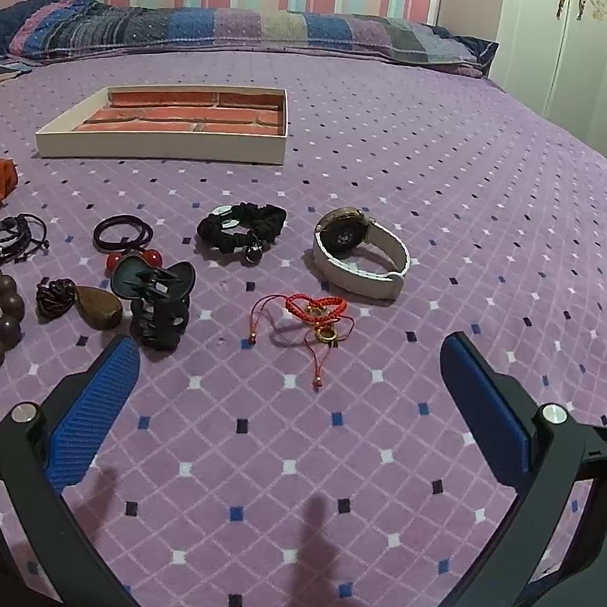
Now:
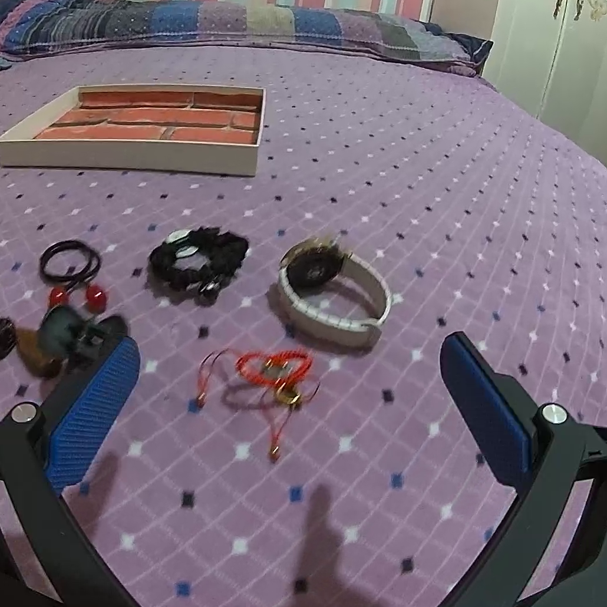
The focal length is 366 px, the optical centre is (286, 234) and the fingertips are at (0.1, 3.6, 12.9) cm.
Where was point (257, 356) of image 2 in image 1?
[302, 298]
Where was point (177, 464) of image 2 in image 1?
[232, 395]
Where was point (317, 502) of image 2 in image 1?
[356, 428]
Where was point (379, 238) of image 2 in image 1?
[396, 216]
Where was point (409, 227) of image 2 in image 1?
[422, 207]
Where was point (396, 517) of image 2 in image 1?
[426, 442]
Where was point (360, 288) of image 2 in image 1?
[383, 252]
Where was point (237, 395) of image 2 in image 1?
[282, 336]
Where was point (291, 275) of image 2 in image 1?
[324, 239]
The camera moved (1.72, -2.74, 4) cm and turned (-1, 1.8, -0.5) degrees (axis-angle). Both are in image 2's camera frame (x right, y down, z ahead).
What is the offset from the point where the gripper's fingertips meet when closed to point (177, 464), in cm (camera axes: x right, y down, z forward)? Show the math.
Match in image 1: (232, 395)
Lens distortion: too large to triangulate
Estimated depth ≈ 14.8 cm
Right of the camera ≈ -5.3 cm
Down from the camera ≈ 11.3 cm
Offset = (right, down, depth) − fingertips = (-5.3, 11.3, 14.8) − (0.1, 3.6, 12.9) = (-5.4, 7.7, 1.9) cm
Between the fingers? no
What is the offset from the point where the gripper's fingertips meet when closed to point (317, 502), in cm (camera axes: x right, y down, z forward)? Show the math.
Match in image 1: (356, 428)
Lens distortion: too large to triangulate
Estimated depth ≈ 14.2 cm
Right of the camera ≈ 1.5 cm
Down from the camera ≈ 13.1 cm
Offset = (right, down, depth) − fingertips = (1.5, 13.1, 14.2) − (0.1, 3.6, 12.9) = (1.4, 9.5, 1.3) cm
Between the fingers? no
